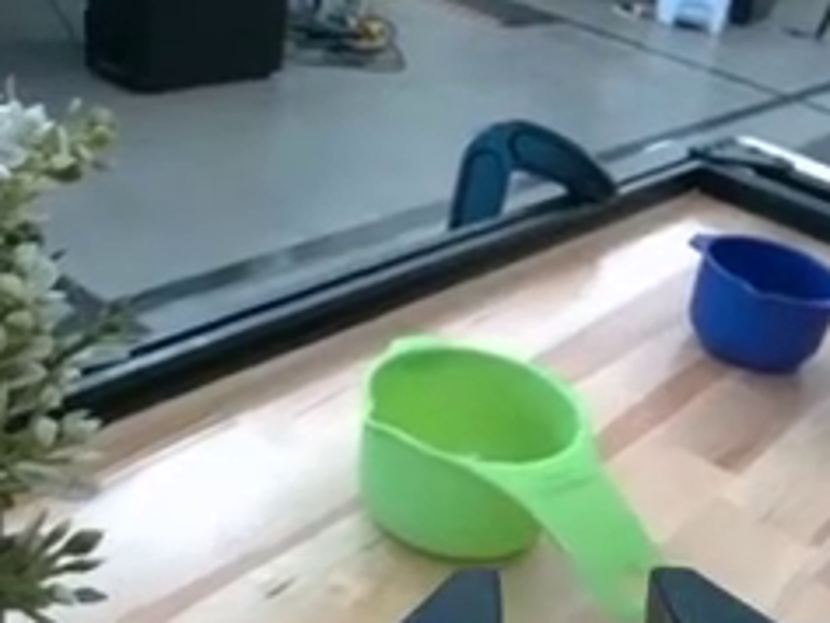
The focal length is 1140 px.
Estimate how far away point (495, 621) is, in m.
0.092
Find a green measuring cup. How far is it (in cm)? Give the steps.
Position in the image: (541, 488)
Edges: (365, 420), (628, 507)
Size in the image = √((628 − 365)² + (507 − 420)²) = 277 px
Real size ≈ 9.1 cm
Depth = focal length × real size ÷ size in the image = 1140 × 9.1 ÷ 277 = 37.5 cm
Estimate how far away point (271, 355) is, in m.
0.497
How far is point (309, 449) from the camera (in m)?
0.444
